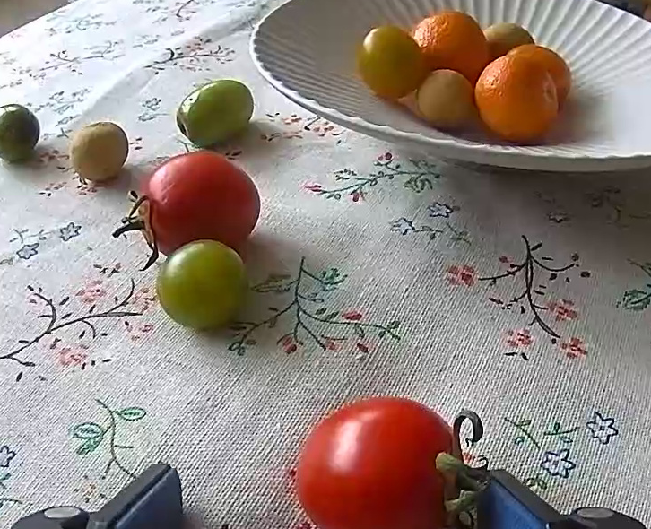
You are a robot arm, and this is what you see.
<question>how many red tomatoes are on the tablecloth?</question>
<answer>there are two red tomatoes on the tablecloth.</answer>
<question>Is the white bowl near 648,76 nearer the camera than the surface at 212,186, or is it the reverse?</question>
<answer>The surface at 212,186 is nearer.</answer>
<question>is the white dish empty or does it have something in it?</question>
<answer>it has some fruit in it</answer>
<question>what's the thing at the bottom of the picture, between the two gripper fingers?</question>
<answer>it's a red tomato with its stem still on.</answer>
